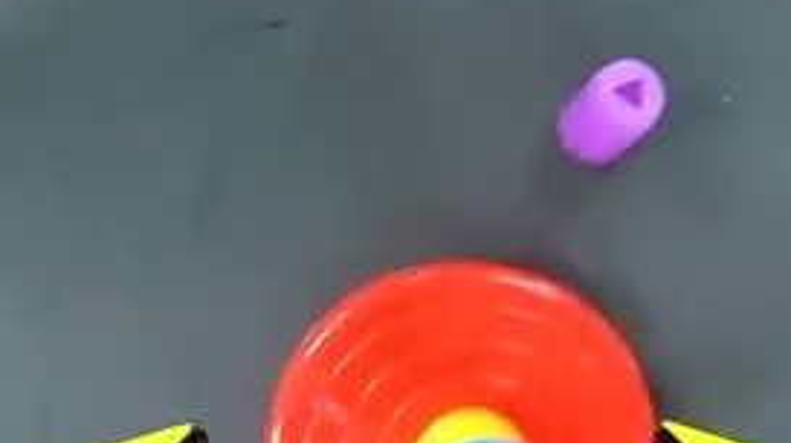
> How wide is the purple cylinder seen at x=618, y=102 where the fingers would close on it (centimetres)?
3.2 centimetres
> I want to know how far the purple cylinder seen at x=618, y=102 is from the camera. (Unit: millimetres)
242 millimetres
